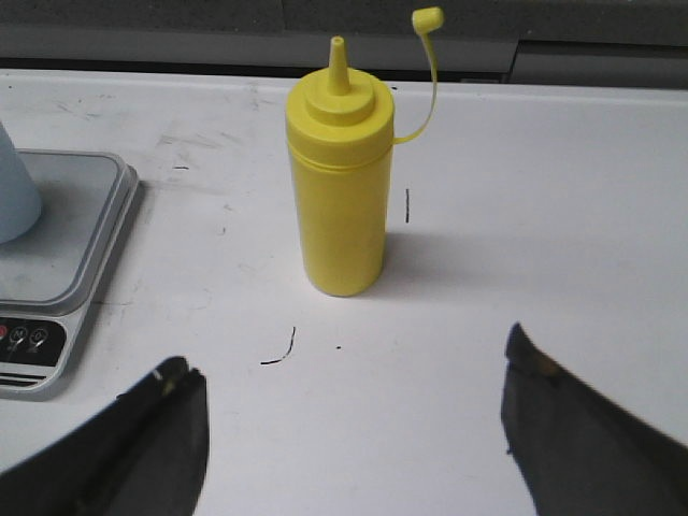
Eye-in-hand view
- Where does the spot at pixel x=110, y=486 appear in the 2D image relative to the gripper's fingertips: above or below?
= below
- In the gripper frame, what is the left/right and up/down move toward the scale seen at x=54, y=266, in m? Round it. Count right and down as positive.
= [-0.21, 0.08]
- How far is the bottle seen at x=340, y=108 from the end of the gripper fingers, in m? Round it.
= 0.19
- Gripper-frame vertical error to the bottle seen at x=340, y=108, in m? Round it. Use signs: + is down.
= -0.04
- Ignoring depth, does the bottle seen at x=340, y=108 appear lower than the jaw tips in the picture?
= no
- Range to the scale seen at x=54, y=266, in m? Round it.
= 0.38
